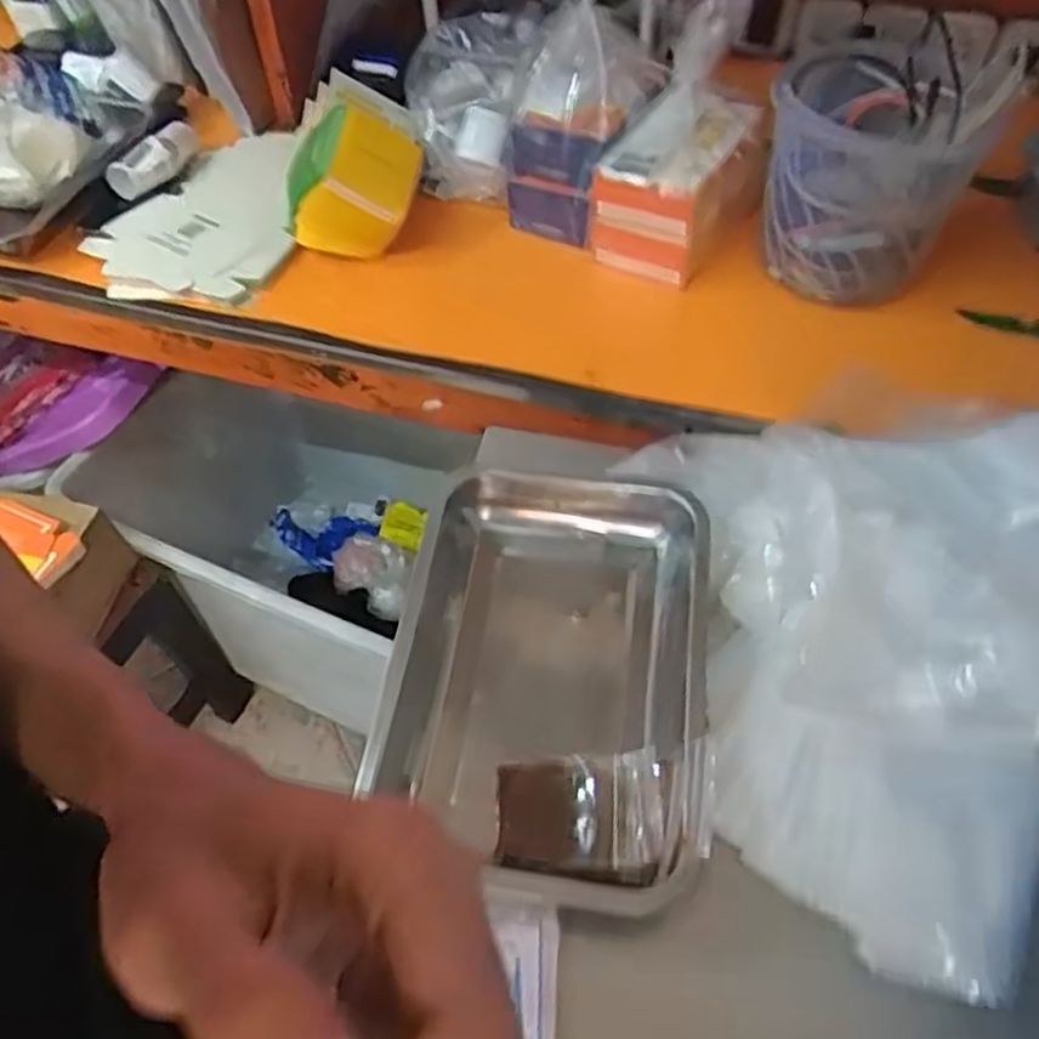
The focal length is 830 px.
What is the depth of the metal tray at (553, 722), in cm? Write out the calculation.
Opposite edges: (530, 474), (533, 901)
Real span ≈ 30.7 cm
Span in pixels = √((533 - 530)² + (901 - 474)²) = 427 px
Depth = focal length · real span / span in pixels = 830 · 30.7 / 427 = 59.7 cm
